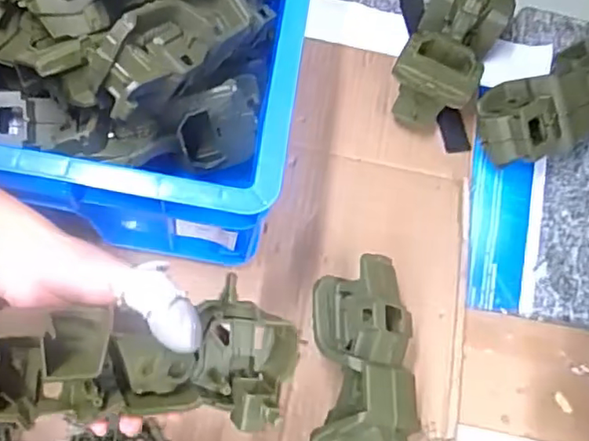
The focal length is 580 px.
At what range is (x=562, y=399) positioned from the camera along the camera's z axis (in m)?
0.534

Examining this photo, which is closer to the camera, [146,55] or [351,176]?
[146,55]

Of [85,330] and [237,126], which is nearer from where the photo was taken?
[85,330]

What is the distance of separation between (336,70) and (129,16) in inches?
11.79

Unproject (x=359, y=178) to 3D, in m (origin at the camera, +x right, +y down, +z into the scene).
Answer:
(0.062, -0.041, 0.579)

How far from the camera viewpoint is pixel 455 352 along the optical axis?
1.730ft

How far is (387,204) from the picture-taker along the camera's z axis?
570mm

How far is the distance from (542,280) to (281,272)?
244 millimetres

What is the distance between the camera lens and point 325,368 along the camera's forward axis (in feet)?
1.647

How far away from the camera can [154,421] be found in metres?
0.468

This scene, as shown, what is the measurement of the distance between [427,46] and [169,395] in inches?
16.45

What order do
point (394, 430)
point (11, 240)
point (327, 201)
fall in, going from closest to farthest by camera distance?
point (11, 240) → point (394, 430) → point (327, 201)

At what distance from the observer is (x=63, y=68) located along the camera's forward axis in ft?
1.374

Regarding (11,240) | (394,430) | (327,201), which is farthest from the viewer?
(327,201)

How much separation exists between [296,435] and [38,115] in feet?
1.145

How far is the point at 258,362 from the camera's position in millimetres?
366

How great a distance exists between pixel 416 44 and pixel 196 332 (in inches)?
15.62

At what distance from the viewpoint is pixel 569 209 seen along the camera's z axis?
1.982ft

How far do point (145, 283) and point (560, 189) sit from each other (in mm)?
466

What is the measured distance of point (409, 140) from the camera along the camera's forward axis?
599mm

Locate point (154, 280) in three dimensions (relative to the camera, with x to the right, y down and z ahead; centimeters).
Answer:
(-7.4, 3.2, 30.0)

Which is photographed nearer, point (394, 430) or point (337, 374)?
point (394, 430)

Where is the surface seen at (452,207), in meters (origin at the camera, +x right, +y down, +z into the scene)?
(0.148, -0.013, 0.572)
